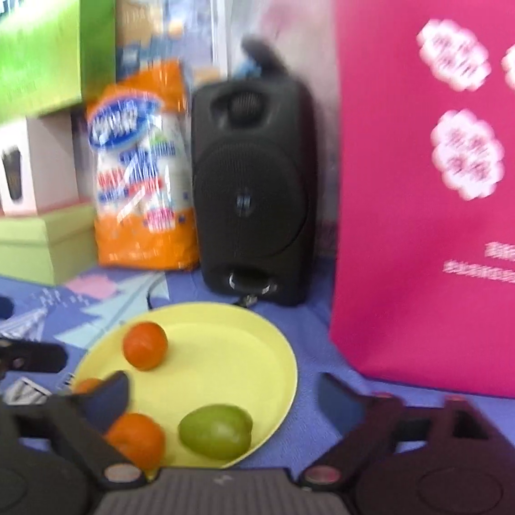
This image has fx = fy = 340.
**Question:** In a coordinate system for this image where y increases upward, would the green fruit located at (216, 432) get a higher y value than the mandarin located at (145, 345)?
**Answer:** no

**Question:** Trimming the image from the top edge downward, which of the green fruit located at (216, 432) or the mandarin located at (145, 345) stays visible longer?
**Answer:** the green fruit

